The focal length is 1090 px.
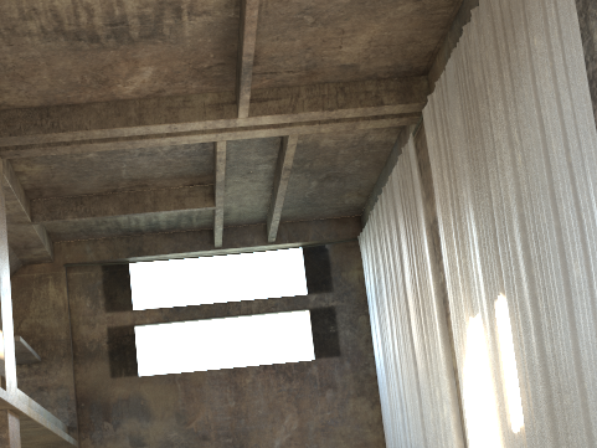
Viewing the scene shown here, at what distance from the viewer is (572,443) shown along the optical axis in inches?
542

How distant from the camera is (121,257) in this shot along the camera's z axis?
28823 millimetres

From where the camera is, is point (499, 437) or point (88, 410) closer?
point (499, 437)

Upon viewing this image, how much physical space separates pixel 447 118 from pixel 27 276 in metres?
13.9

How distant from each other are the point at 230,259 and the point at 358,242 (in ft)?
96.2

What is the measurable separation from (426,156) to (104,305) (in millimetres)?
11074

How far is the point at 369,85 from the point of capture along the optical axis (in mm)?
20771

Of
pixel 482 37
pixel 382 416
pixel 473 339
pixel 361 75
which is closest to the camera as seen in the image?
pixel 482 37

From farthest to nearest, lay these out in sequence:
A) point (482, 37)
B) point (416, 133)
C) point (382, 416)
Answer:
point (382, 416), point (416, 133), point (482, 37)

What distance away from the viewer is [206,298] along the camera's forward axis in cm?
5806

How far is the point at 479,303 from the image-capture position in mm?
17668

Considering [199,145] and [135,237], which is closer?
[199,145]

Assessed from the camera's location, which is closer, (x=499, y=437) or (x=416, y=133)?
(x=499, y=437)

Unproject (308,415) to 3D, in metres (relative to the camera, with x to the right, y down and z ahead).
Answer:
(0.27, 5.02, 28.39)

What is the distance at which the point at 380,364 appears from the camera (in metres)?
27.3

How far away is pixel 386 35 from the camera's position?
1904 centimetres

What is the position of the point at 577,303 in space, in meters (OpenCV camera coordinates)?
(3.39, 0.98, 13.40)

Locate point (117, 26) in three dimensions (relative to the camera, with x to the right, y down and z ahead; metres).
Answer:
(-2.87, -3.09, 17.50)

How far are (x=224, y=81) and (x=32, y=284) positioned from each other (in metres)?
10.9

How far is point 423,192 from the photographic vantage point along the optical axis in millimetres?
21450

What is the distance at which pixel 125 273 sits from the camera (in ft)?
95.3

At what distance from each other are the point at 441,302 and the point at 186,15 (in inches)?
289

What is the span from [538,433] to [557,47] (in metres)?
5.22
